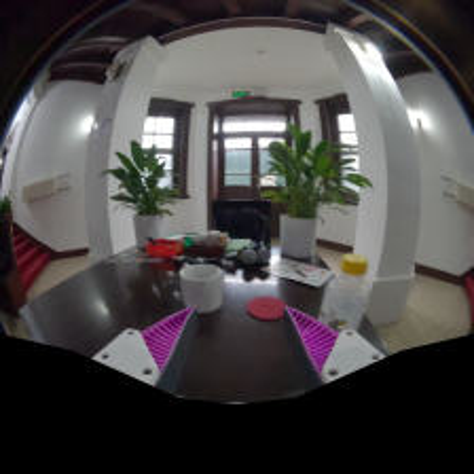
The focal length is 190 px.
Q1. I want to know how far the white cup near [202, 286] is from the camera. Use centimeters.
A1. Approx. 35 centimeters

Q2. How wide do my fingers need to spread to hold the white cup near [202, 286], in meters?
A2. Approx. 0.09 meters

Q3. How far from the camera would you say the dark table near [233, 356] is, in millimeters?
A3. Approx. 247 millimeters

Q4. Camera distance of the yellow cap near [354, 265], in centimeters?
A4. Approx. 19 centimeters

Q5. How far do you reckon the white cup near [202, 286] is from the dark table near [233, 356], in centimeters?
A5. Approx. 15 centimeters

